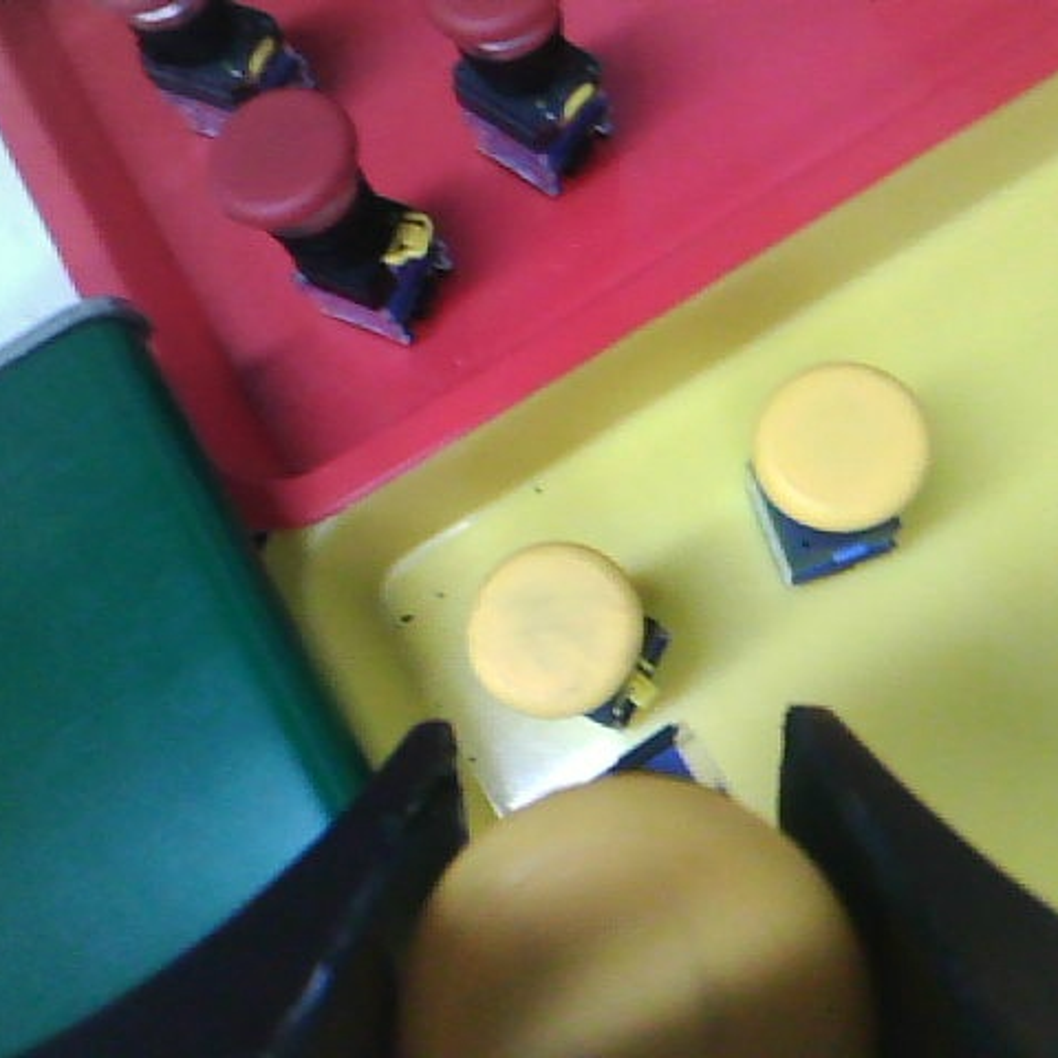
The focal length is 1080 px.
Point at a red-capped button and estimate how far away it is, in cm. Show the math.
Position in the image: (283, 166)
Endpoints: (212, 160), (355, 160)
Apparent span = 355 - 212 = 143 px
Real span ≈ 3.5 cm
Depth = focal length × real span / apparent span = 1080 × 3.5 / 143 = 26.4 cm
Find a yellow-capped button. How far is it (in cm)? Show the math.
Position in the image: (843, 430)
Endpoints: (754, 447), (929, 447)
Apparent span = 929 - 754 = 175 px
Real span ≈ 3.6 cm
Depth = focal length × real span / apparent span = 1080 × 3.6 / 175 = 22.2 cm
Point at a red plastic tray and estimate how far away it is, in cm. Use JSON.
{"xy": [759, 109], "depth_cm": 33.6}
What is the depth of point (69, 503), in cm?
25.5
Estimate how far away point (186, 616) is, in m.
0.245
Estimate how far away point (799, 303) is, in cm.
31.5
